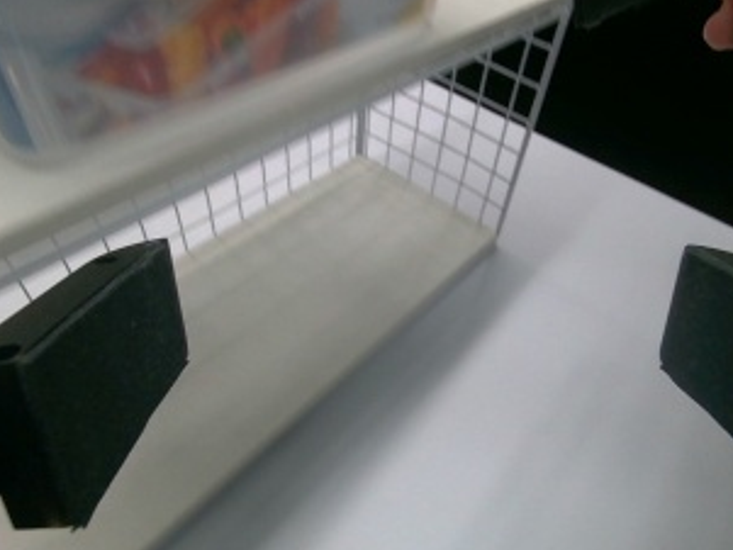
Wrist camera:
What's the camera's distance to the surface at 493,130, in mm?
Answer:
about 559mm
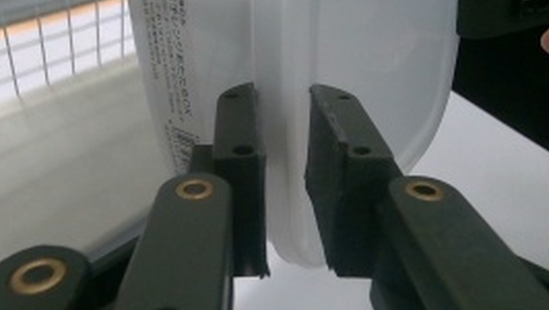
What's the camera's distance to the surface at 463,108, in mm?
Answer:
about 520mm
